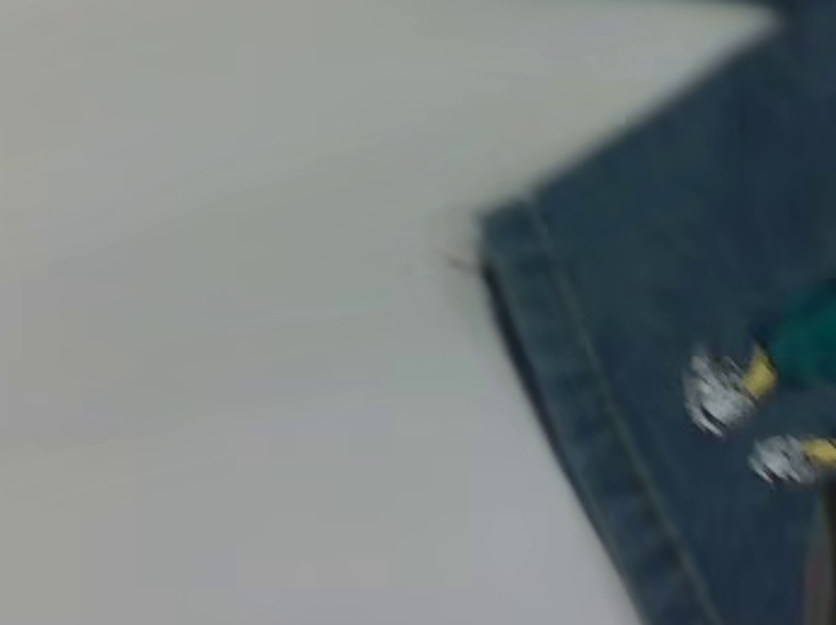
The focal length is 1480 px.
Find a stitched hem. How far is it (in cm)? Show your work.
Position in the image: (556, 359)
Opposite edges: (594, 524), (658, 495)
Apparent size = sqrt((658 - 594)**2 + (524 - 495)**2) = 70 px
Physical size ~ 2.0 cm
Distance = focal length * physical size / apparent size = 1480 * 2.0 / 70 = 42.3 cm
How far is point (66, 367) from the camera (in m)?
0.449
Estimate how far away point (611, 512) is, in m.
0.425
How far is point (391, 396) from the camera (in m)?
0.445
